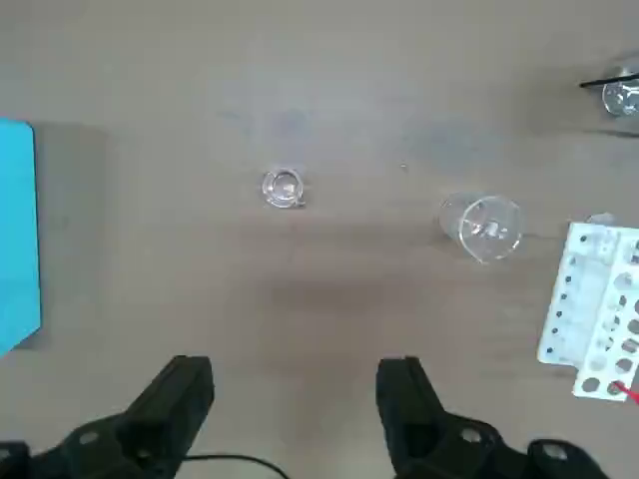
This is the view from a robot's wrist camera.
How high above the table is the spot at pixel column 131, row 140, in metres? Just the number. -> 0.000
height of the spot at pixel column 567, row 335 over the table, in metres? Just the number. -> 0.017
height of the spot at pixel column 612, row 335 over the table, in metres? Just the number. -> 0.098
